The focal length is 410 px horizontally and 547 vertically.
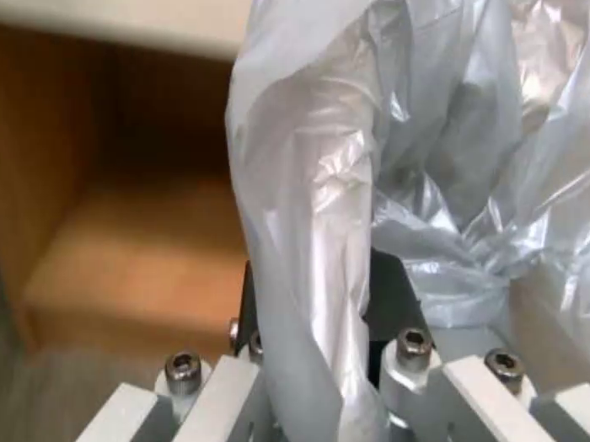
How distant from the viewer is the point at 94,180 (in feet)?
1.666

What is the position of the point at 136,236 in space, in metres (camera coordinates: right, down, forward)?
(-0.178, 0.012, 0.458)

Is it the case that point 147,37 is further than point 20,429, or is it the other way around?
point 20,429

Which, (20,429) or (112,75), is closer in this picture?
(20,429)

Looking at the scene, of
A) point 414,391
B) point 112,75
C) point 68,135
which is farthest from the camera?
point 112,75

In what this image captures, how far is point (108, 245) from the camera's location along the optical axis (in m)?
0.442

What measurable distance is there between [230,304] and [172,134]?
267mm

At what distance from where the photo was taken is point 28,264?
15.57 inches

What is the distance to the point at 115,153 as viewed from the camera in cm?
55.0

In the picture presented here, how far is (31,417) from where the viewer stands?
0.381 metres

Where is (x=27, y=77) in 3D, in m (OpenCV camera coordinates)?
(-0.244, -0.098, 0.369)

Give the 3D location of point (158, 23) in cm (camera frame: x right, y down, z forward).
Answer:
(-8.7, -9.4, 26.2)

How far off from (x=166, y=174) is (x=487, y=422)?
0.509 m

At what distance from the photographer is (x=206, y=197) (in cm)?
52.1

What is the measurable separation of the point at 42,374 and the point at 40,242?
0.101 metres

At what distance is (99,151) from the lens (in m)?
0.539

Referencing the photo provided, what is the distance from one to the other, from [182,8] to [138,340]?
256mm

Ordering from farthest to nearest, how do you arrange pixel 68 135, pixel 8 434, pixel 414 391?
pixel 68 135 > pixel 8 434 > pixel 414 391

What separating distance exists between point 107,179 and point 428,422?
503mm

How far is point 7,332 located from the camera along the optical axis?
42.8 cm

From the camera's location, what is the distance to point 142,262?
43.5cm

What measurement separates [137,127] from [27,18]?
1.093ft

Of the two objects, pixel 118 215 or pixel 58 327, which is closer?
pixel 58 327
